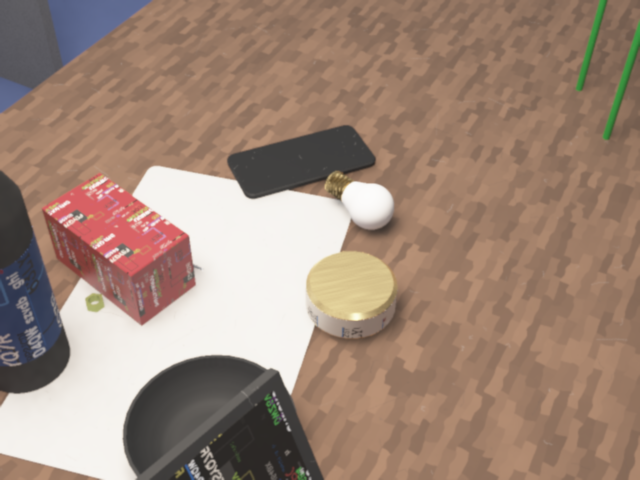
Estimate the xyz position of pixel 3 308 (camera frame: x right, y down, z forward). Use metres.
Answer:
(-0.245, 0.053, 0.658)

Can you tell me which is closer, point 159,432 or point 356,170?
point 159,432

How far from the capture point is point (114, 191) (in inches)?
32.04

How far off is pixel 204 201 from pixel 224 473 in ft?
1.50

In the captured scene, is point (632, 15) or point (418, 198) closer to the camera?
point (418, 198)

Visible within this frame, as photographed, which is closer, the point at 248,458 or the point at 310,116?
the point at 248,458

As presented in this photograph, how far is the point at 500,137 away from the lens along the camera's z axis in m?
1.00

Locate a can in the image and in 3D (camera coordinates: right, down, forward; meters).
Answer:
(351,294), at (0.029, 0.050, 0.773)

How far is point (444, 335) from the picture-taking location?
78.8cm

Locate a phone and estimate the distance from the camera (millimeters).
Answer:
(299, 161), 945 millimeters

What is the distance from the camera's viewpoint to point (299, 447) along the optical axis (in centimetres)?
53.0

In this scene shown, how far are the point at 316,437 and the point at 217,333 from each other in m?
0.14

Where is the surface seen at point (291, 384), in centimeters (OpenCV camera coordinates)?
(-2.5, 12.7, 74.5)

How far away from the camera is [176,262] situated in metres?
0.78

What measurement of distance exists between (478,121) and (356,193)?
238 millimetres

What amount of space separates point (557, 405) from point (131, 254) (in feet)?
1.30

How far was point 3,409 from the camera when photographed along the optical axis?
723 mm

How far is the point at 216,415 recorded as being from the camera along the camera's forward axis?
489mm

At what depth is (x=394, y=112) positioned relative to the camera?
102.7cm
